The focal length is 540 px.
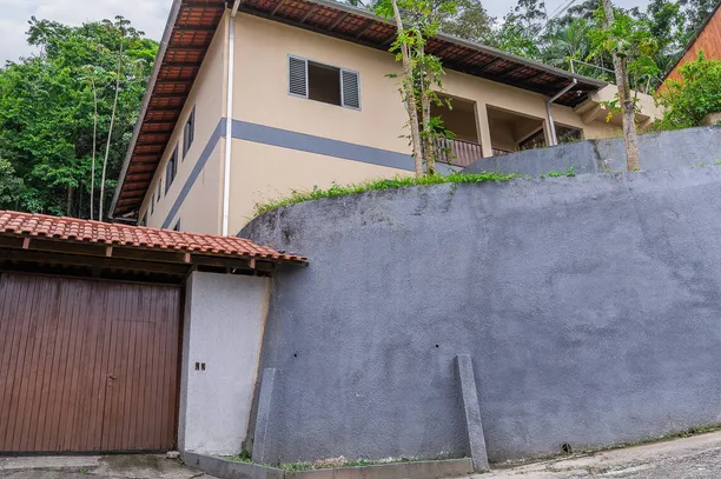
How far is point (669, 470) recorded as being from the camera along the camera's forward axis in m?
5.37

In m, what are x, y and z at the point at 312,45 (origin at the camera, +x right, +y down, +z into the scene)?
(-1.07, -4.30, 11.77)

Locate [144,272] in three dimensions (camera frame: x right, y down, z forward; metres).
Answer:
(-3.37, 0.51, 8.10)

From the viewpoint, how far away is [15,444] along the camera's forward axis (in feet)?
22.2

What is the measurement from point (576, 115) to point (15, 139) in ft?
73.4

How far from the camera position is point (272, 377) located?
765cm

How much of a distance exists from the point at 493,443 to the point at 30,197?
2149 cm

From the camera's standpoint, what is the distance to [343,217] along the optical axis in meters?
8.25

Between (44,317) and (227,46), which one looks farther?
(227,46)

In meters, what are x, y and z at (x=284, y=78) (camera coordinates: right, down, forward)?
(-1.63, -3.43, 11.24)

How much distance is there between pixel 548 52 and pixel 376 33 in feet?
65.9

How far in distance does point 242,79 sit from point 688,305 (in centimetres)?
847

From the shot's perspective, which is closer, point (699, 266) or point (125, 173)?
point (699, 266)

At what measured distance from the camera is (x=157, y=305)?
8.15 m

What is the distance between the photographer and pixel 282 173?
35.1 feet

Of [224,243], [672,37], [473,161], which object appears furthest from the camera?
[473,161]

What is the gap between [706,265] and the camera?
25.1ft

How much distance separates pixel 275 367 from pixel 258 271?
5.09ft

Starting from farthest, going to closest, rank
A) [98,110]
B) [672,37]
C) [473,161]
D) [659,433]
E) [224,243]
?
[98,110], [473,161], [672,37], [224,243], [659,433]

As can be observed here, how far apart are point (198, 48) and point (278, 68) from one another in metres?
2.26

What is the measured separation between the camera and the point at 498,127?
17.8 metres

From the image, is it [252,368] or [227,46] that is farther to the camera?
[227,46]

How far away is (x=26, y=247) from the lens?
6.41 m
